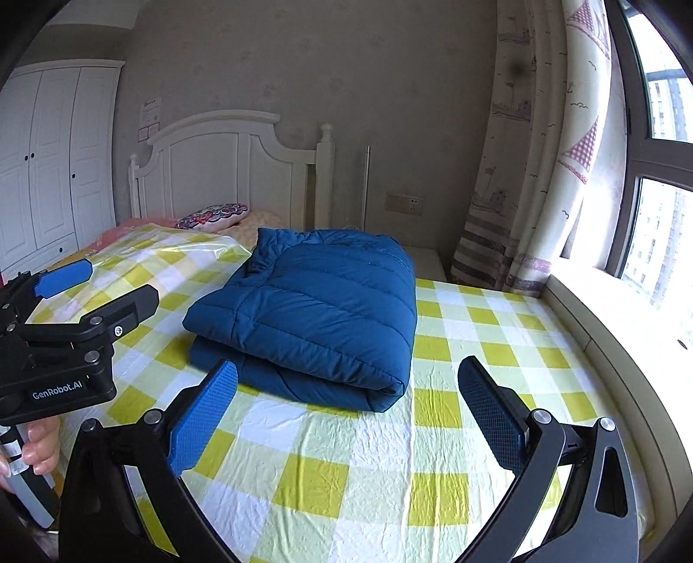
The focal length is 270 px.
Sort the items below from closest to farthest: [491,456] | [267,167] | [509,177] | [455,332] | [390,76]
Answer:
[491,456] → [455,332] → [509,177] → [390,76] → [267,167]

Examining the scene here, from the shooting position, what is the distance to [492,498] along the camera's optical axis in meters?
0.158

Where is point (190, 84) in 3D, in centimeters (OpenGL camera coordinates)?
(-94.4, 123.8, -104.4)

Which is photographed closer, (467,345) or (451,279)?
(467,345)

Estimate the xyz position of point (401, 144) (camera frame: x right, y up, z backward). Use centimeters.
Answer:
(24.4, 65.5, -106.1)

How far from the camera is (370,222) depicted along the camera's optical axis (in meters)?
1.237

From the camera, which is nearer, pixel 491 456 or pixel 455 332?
pixel 491 456

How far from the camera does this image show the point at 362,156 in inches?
43.74

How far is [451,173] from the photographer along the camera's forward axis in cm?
107.4

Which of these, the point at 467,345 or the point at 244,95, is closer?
the point at 467,345

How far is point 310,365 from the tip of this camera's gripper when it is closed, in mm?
106

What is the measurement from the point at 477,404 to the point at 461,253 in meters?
0.974

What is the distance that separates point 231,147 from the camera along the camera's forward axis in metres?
1.146

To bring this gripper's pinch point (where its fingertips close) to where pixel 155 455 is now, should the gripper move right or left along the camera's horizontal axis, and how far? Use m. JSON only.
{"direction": "left", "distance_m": 0.052}

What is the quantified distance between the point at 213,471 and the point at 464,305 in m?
0.466

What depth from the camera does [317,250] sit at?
0.328 meters

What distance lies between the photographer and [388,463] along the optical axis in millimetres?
201

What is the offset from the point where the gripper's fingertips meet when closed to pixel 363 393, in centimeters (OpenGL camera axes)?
(1.4, -6.2, -11.3)

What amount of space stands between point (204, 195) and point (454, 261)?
131.9cm

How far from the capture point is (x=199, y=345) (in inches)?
10.43

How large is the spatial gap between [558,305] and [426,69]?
1.125m

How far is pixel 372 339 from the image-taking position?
22.6 centimetres

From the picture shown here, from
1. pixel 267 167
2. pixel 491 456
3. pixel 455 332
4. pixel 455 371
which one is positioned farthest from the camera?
pixel 267 167

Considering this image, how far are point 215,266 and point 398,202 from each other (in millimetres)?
901

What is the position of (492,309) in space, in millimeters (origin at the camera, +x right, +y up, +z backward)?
(279, -38, -459)

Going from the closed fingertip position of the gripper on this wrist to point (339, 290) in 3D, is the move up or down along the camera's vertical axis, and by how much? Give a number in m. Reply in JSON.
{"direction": "up", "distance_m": 0.036}

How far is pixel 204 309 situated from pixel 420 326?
11.90 inches
